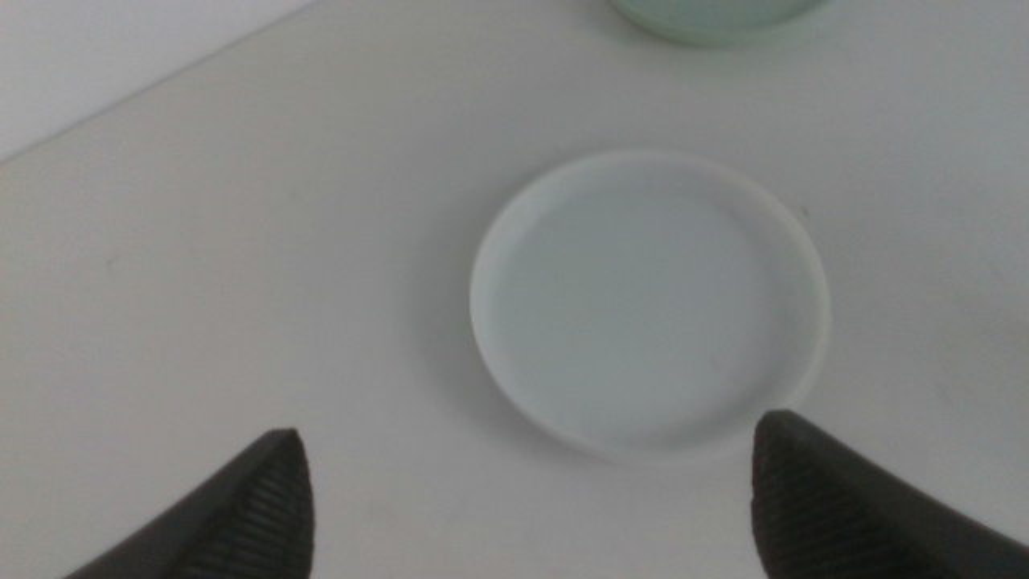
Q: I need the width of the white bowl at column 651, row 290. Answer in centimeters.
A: 19.1 centimeters
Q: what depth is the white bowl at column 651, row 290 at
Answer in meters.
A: 0.410 meters
